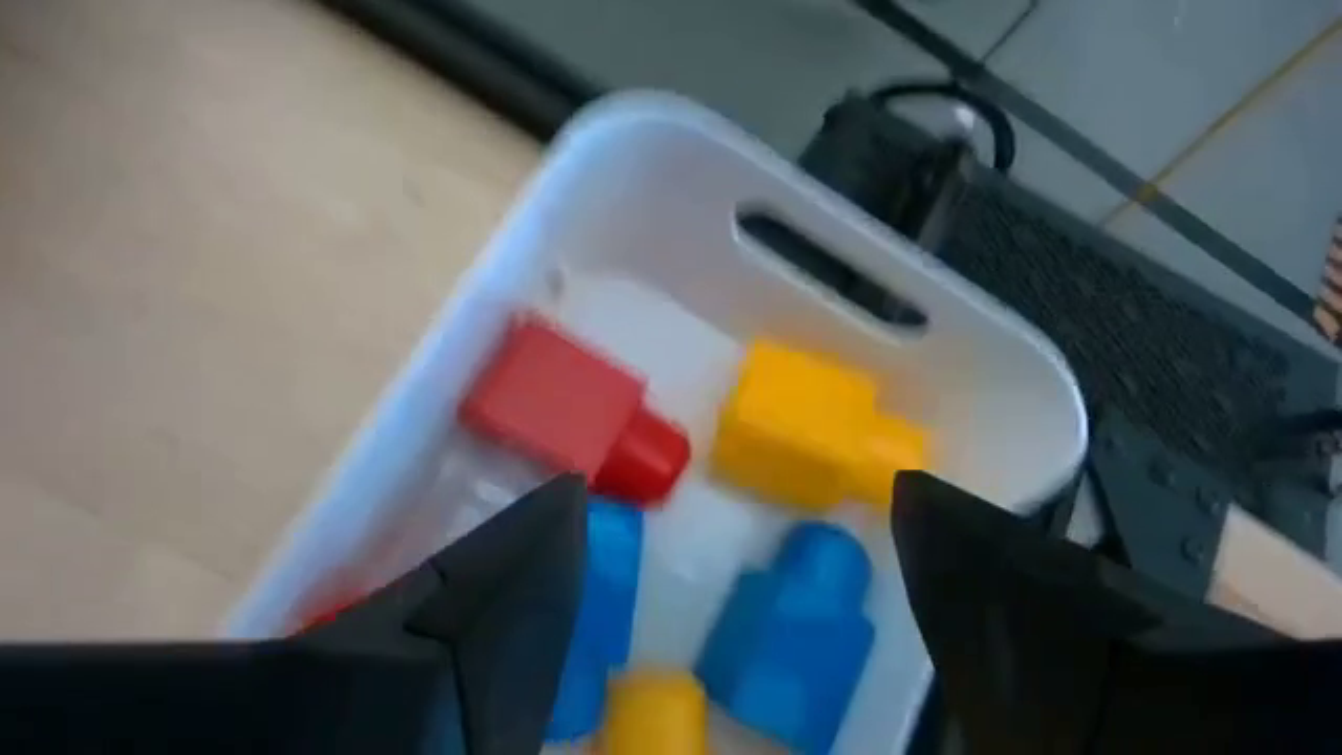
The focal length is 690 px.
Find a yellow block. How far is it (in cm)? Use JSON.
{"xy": [808, 428], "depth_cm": 19.7}
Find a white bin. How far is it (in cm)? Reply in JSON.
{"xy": [628, 145], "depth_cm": 15.8}
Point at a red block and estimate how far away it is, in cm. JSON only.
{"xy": [558, 399], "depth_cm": 17.5}
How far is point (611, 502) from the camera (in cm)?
18.5
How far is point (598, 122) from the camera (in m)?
0.148
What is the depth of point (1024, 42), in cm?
144.6
